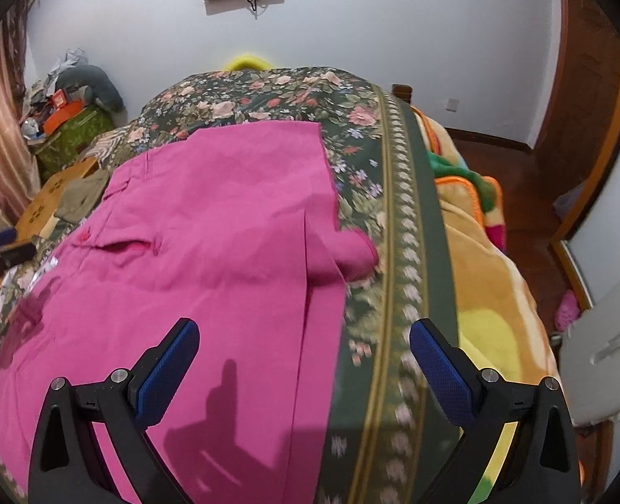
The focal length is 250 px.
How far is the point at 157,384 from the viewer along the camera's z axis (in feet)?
0.219

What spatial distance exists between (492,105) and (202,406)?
83.34 inches

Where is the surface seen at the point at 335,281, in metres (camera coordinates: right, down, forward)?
(0.017, 0.021, 0.173)

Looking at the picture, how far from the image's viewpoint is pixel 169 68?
1.034m

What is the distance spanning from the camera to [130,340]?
148 mm

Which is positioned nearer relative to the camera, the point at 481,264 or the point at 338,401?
the point at 338,401

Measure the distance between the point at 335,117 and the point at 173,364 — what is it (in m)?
0.396

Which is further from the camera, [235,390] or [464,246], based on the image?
[464,246]

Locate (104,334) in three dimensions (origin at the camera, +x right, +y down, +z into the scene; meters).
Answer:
(-0.163, 0.066, 0.145)

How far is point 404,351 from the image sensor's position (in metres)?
0.157

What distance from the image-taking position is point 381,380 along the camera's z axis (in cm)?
14.4

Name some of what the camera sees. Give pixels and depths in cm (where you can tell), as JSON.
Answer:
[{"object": "white appliance", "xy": [600, 341]}, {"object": "pink pants", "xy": [196, 242], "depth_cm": 20.3}, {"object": "orange blanket", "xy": [493, 292], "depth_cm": 19.0}]

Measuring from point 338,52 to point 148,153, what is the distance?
1.309 meters

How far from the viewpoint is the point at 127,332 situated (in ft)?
0.501

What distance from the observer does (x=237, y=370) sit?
139 mm

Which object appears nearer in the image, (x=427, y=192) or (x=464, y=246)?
(x=464, y=246)

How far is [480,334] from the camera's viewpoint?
0.168 metres

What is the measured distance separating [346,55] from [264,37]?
0.465m
